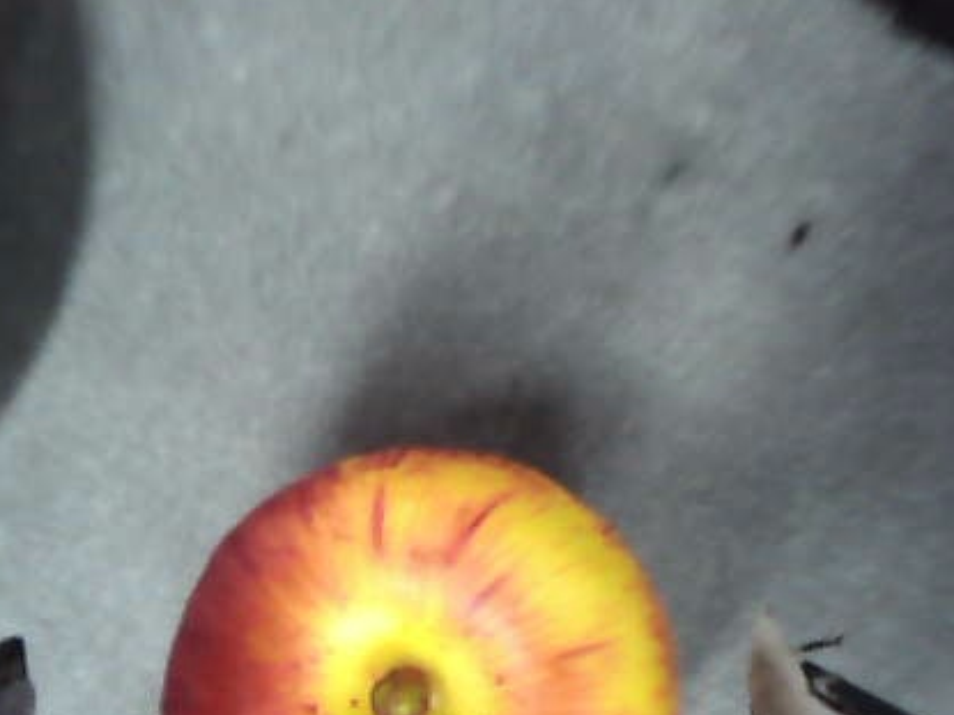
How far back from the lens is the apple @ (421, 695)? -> Approx. 13.1 centimeters.
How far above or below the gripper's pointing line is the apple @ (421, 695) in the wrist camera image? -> 0.2 centimeters down.
